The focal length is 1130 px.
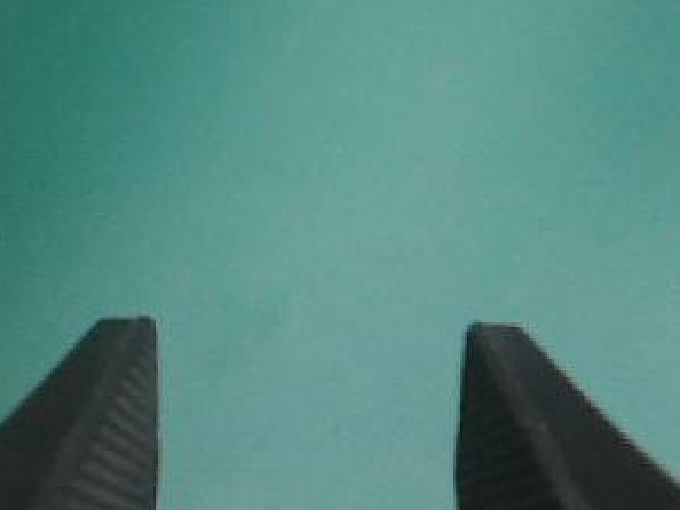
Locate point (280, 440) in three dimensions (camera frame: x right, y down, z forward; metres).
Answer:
(-0.022, 0.066, 0.422)

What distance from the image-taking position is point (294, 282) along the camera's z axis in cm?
44.8

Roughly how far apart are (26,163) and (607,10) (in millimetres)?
283

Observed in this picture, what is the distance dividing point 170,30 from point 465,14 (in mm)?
139

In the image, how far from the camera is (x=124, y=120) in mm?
461

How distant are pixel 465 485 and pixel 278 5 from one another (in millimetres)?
405

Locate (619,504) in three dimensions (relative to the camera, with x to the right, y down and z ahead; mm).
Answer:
(20, 18, 88)

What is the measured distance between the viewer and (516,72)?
51.4 centimetres

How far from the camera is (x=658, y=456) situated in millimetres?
452

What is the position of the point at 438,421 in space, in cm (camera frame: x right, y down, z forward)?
(3.7, 6.2, 43.8)

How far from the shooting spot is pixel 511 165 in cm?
49.2

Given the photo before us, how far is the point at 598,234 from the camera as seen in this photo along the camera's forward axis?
487 mm

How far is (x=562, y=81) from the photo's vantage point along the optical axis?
51.7 cm

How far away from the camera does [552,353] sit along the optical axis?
0.46 meters

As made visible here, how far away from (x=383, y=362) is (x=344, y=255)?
4.6cm

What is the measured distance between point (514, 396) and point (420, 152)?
0.39 metres

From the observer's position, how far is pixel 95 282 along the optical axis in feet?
1.41

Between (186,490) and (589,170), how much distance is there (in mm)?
221
